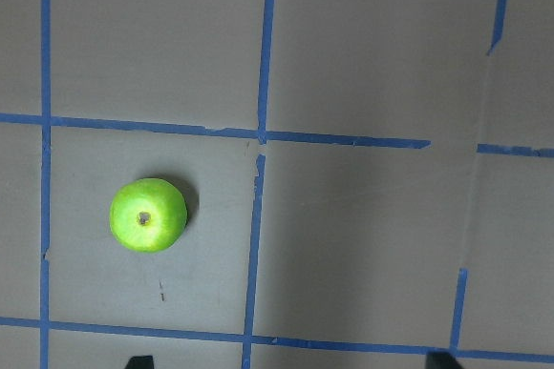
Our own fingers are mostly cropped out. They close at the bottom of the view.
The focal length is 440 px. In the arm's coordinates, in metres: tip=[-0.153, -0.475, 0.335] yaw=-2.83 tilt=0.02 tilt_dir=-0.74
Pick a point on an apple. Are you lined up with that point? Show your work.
Apple: pixel (149, 207)
Spot straight below the gripper: (269, 226)
Offset right in the picture ≈ -0.117 m
Offset up in the picture ≈ 0.031 m
Picture right, in the arm's axes = (cos(yaw), sin(yaw)) = (cos(-2.83), sin(-2.83)) = (-0.952, -0.307)
Picture up, in the arm's axes = (-sin(yaw), cos(yaw)) = (0.307, -0.952)
Move = offset right × picture right + offset up × picture up = -0.117 × (-0.952, -0.307) + 0.031 × (0.307, -0.952) = (0.121, 0.006) m
New position = tip + move = (-0.153, -0.475) + (0.121, 0.006) = (-0.032, -0.469) m
Distance to move = √(0.121² + 0.006²) = 0.121 m
Lined up (within 0.02 m)? 0.121 ≥ 0.02, so no
